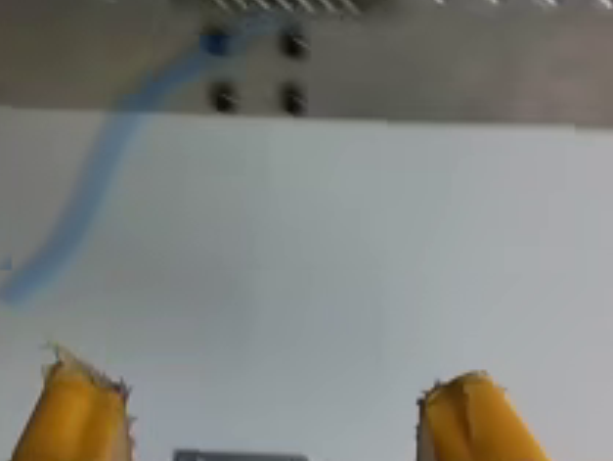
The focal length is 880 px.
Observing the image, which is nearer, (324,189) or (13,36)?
(13,36)

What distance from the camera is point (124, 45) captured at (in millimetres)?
330

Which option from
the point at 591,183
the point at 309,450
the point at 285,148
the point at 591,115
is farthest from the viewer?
the point at 309,450

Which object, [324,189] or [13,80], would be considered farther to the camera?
[324,189]

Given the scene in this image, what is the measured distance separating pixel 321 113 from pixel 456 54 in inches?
2.25

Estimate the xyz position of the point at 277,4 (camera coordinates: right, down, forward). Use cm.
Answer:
(-1.1, -8.0, 31.6)

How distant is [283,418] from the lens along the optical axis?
72.2cm

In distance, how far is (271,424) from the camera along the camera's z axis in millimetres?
727

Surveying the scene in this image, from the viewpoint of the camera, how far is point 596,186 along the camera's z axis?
23.76 inches

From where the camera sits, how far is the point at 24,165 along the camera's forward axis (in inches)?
21.15

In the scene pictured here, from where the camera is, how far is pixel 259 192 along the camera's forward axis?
0.575m

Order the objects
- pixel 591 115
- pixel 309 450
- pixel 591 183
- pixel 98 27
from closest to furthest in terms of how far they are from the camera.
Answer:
pixel 98 27 < pixel 591 115 < pixel 591 183 < pixel 309 450

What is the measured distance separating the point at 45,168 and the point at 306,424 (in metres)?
0.316

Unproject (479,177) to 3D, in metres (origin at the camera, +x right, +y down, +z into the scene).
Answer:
(0.116, -0.035, 0.601)

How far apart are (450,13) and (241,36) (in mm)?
75

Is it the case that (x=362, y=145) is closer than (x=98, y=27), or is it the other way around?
(x=98, y=27)

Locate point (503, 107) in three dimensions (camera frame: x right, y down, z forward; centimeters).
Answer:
(7.6, -4.8, 35.2)

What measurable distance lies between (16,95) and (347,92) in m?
0.132

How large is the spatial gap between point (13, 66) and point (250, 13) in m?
0.096

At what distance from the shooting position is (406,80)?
34.2 centimetres

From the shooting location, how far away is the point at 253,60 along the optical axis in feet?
1.101

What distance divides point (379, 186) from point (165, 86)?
27.0 centimetres

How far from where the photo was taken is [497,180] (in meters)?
0.601
